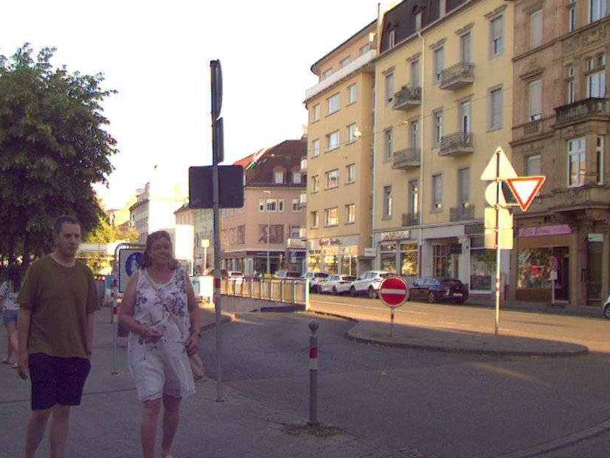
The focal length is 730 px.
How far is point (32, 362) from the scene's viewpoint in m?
4.63

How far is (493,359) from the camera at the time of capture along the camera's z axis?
502 inches

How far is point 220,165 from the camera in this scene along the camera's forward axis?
793 centimetres

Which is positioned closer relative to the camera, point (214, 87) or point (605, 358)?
point (214, 87)

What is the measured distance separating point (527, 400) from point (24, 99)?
45.6 ft

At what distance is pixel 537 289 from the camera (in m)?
40.1

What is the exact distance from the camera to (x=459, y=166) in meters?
47.3

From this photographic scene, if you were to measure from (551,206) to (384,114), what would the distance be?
20.2m

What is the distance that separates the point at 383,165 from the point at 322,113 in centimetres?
1286

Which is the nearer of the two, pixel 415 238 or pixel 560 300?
pixel 560 300

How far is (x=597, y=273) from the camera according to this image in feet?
120

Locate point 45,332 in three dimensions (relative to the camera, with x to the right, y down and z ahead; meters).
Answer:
(-1.76, 0.67, 4.76)

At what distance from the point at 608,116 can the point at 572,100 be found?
1.71m

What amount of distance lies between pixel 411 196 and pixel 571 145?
16.9 metres

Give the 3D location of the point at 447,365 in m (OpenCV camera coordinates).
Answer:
(2.17, 2.08, 12.14)

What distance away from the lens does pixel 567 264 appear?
125ft

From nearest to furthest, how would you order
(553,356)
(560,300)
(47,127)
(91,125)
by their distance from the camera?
(553,356) → (47,127) → (91,125) → (560,300)

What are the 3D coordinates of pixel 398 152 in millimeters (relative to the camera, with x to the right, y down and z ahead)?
(6244, -5088, 53813)

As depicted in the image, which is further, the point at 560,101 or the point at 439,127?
the point at 439,127

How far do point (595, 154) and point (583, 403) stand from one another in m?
29.4

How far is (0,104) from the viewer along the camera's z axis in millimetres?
17946

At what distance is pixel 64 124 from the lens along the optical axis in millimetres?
18865

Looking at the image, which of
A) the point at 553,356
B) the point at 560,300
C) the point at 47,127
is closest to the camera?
the point at 553,356
